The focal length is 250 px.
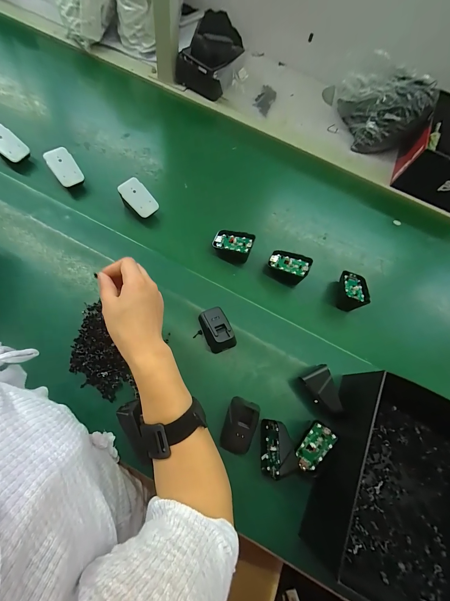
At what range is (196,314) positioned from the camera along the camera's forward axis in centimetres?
41.0

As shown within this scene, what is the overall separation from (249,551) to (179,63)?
35.54 inches

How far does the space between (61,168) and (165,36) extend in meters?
0.358

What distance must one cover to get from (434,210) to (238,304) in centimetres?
45.6

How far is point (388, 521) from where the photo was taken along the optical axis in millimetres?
352

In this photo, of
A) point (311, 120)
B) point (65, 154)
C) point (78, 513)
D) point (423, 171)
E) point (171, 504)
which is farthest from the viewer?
point (311, 120)

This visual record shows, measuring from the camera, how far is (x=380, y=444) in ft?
1.263

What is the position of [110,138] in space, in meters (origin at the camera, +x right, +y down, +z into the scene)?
(-0.248, -0.339, 0.527)

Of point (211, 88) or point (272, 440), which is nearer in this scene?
point (272, 440)

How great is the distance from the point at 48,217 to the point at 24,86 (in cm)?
60.0

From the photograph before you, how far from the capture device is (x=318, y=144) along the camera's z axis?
2.017 ft

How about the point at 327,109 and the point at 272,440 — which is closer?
the point at 272,440

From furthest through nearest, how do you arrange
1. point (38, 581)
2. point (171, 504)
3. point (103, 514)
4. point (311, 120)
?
point (311, 120), point (171, 504), point (103, 514), point (38, 581)

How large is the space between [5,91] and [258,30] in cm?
75.6

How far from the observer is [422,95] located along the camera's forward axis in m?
0.528

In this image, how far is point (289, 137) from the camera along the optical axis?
608mm

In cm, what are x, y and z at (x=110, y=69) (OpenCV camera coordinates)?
(-27.3, -53.1, 58.4)

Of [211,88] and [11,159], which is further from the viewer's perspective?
[211,88]

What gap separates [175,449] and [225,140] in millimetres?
583

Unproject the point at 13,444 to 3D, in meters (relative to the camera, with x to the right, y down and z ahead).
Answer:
(-0.154, 0.104, 0.164)

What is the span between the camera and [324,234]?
517 millimetres

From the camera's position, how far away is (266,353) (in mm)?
415

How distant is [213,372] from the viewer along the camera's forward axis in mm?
394
